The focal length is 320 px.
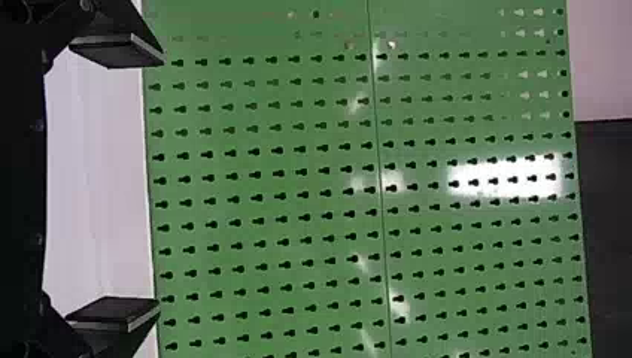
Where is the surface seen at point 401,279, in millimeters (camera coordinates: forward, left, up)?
(724, -195, -222)

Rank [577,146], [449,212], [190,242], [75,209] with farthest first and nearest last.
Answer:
[577,146]
[449,212]
[190,242]
[75,209]

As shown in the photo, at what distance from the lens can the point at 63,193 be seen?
0.422 meters

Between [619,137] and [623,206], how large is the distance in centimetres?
18.7

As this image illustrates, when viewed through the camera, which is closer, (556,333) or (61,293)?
(61,293)

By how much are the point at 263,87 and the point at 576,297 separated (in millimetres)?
890

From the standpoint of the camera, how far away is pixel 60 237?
40.9cm

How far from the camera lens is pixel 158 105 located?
0.675m

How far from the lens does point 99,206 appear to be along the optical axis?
492mm

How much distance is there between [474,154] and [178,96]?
26.65 inches

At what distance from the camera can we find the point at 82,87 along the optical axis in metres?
0.471

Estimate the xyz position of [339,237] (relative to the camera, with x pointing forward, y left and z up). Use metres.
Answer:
(0.711, -0.053, -0.125)

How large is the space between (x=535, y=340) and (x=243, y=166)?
2.606ft

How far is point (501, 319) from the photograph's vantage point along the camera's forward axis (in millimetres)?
748

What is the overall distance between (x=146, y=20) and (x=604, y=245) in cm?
125.5

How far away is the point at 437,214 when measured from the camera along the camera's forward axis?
73.6cm

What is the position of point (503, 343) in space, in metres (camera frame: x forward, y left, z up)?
(0.748, -0.441, -0.381)

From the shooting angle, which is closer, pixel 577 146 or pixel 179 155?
pixel 179 155

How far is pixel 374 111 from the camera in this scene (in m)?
0.725

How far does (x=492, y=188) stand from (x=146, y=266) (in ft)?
2.546

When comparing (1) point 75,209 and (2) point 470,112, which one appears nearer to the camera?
(1) point 75,209

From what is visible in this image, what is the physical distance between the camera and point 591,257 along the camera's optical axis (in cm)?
84.4

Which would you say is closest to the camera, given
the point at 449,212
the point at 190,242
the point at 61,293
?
the point at 61,293
